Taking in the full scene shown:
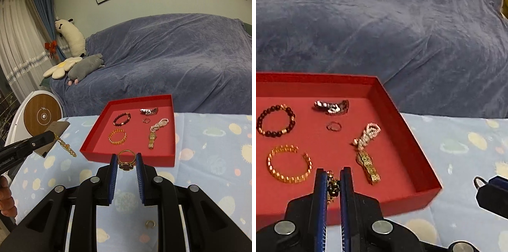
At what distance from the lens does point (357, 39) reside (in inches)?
31.25

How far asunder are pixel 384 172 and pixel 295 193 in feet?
0.432

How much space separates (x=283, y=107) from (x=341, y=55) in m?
0.455

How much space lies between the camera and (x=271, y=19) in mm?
673

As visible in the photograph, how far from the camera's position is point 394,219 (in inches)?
12.42

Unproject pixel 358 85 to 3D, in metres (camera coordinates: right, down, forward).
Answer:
(-0.042, -0.071, 0.455)

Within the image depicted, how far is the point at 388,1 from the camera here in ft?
3.284

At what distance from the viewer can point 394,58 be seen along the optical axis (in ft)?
2.862

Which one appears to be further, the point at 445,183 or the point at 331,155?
the point at 445,183

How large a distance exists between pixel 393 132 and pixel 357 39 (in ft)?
1.594

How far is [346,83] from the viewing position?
442 millimetres

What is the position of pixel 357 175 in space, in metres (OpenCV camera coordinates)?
(-0.032, 0.068, 0.350)

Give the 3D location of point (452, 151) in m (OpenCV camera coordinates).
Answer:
(0.127, 0.046, 0.451)

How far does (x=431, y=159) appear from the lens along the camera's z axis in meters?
0.417

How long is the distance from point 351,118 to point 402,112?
21.96 inches

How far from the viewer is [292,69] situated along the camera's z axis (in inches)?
30.03

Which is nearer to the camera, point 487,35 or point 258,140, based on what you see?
point 258,140

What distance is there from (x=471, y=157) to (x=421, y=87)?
1.786 ft

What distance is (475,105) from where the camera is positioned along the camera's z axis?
110.6cm

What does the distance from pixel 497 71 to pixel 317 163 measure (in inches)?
40.48

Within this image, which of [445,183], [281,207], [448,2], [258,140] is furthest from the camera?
[448,2]

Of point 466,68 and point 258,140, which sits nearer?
point 258,140

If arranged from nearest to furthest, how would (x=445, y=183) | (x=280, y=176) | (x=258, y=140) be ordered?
1. (x=280, y=176)
2. (x=258, y=140)
3. (x=445, y=183)
